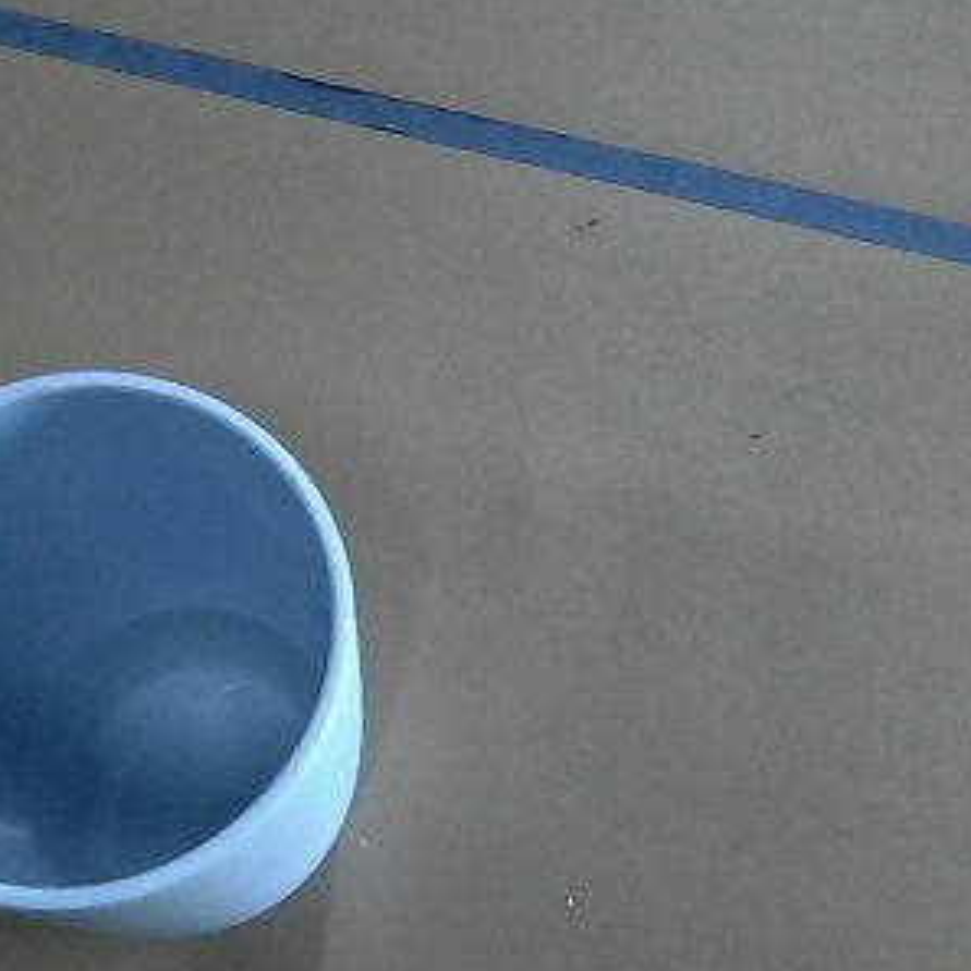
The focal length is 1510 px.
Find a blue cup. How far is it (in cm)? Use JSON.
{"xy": [80, 648], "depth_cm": 30.1}
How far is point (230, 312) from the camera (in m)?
0.35
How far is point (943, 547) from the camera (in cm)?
32.5
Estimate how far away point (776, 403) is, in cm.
33.6
